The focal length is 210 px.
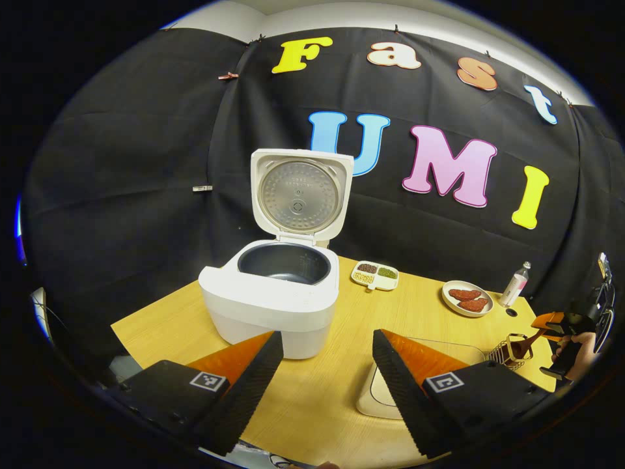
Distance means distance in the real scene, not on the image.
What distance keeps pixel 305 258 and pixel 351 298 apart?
0.19m

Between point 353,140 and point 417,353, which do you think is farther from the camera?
point 353,140

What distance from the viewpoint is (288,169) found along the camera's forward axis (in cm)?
45.5

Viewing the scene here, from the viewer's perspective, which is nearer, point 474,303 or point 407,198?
point 474,303

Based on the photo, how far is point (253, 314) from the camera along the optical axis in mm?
269

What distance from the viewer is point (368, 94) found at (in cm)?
63.4

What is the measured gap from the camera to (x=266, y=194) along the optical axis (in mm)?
502

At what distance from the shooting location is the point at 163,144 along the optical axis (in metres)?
0.64

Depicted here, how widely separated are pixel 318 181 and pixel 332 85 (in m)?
0.62

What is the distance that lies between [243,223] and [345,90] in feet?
2.73

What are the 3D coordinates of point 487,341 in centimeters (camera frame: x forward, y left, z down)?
(32.0, -44.6, 31.5)

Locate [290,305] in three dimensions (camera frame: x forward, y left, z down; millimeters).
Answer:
(266, 31, 108)

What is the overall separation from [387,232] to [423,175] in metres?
0.29

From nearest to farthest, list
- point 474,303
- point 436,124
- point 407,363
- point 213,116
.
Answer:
point 407,363
point 474,303
point 436,124
point 213,116

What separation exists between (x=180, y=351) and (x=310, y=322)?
306mm

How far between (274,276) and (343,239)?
0.40m

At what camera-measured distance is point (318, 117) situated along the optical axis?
2.412ft

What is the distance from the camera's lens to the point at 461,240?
67.1cm

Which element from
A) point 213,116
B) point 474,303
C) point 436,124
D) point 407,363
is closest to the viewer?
point 407,363

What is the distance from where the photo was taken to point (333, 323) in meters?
0.45

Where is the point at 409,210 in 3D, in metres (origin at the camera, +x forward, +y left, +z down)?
(0.726, -0.366, -0.105)

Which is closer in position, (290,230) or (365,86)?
(290,230)

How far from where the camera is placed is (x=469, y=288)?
0.57 m
